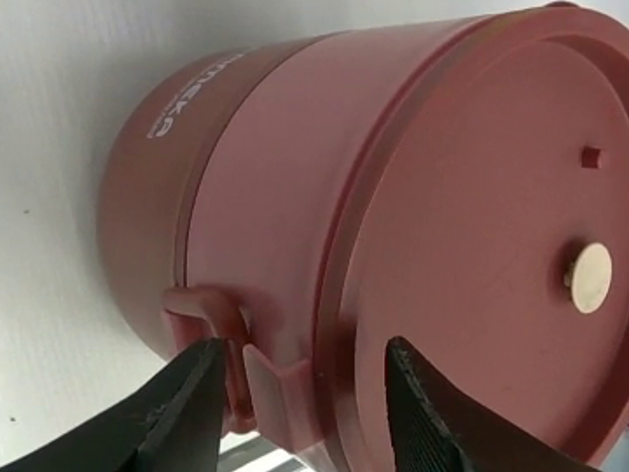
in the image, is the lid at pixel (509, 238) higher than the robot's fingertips yes
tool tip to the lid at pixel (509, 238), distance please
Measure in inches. 2.8 inches
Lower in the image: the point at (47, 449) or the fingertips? the point at (47, 449)
